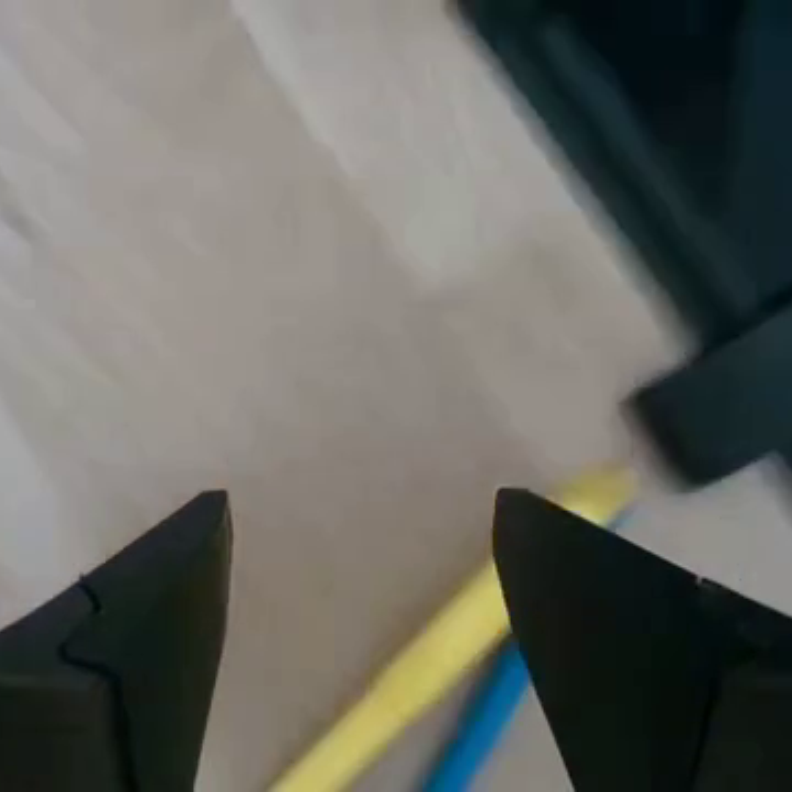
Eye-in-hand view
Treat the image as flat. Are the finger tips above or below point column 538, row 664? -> Above.
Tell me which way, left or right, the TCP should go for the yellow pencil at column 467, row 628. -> Right.
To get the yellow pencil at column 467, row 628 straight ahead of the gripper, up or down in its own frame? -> Down.
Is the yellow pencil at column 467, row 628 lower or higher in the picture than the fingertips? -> Lower.
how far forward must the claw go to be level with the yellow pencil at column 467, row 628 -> Approx. 3.1 cm.
